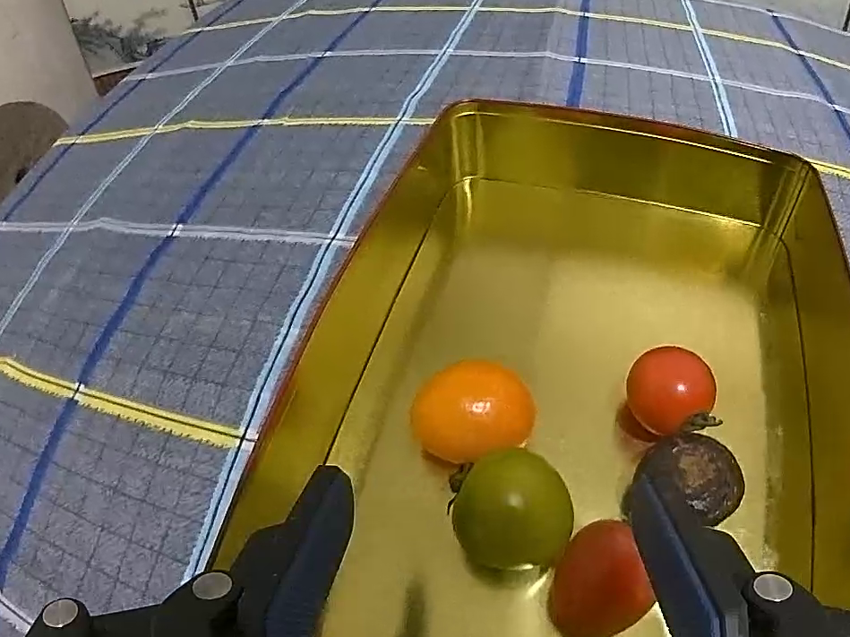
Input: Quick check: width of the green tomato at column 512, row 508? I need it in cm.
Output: 3.5 cm.
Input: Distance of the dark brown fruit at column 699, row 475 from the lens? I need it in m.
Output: 0.157 m.
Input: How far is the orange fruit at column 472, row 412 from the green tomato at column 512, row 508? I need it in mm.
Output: 34 mm.
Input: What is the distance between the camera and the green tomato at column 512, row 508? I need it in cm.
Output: 14.3 cm.
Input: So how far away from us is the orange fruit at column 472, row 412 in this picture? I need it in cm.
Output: 16.5 cm.
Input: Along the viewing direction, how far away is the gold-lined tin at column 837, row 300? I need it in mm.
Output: 177 mm.
